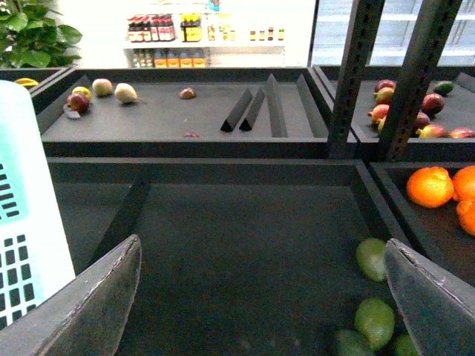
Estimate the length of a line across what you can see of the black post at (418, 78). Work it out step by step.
True size: about 6.5 cm
Opposite edges: (400, 72), (429, 83)
Apparent size = sqrt((429 - 400)^2 + (83 - 72)^2) = 31 px
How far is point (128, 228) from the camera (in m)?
0.678
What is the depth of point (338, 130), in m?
0.745
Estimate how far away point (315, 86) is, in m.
1.232
